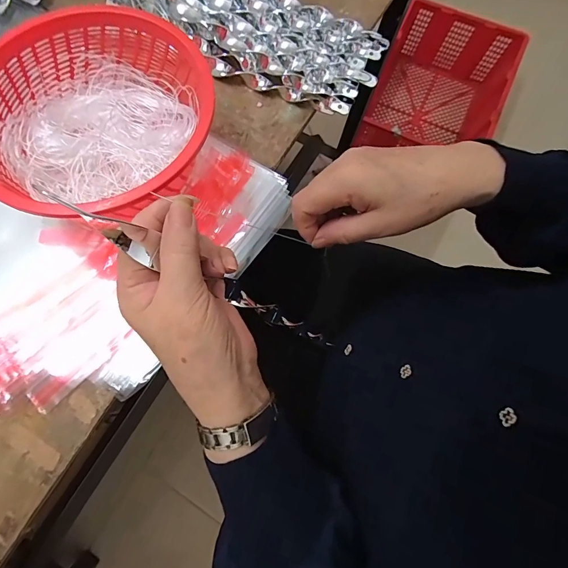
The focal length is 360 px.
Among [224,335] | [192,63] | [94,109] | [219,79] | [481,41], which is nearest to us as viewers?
[224,335]

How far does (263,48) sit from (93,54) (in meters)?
0.159

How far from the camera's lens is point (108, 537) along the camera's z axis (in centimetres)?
95.5

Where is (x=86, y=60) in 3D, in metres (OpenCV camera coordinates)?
(-0.174, -0.197, 0.293)

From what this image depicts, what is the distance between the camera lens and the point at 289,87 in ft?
1.146

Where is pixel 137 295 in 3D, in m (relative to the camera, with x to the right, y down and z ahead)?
(-0.085, 0.006, 0.199)

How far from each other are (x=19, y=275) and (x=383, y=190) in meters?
0.304

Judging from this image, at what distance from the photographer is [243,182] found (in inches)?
12.64

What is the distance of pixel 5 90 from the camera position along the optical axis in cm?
26.3

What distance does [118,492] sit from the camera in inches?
40.17

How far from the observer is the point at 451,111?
126.7 centimetres

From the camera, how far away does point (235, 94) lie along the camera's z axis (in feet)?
1.169

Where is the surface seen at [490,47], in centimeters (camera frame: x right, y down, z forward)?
(65.3, -76.2, 120.3)

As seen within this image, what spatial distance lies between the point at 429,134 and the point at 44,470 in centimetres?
137.0

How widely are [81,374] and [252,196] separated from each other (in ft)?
0.671

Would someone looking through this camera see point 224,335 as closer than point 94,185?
Yes

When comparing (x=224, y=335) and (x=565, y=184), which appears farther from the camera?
(x=565, y=184)

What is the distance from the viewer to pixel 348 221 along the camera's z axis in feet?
0.921

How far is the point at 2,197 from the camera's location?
21.6 cm

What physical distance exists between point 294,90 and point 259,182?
0.344ft

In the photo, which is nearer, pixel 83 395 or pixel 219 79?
pixel 83 395

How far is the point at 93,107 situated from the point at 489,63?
1.396 m

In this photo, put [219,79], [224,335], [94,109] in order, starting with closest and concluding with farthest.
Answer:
[224,335] → [94,109] → [219,79]
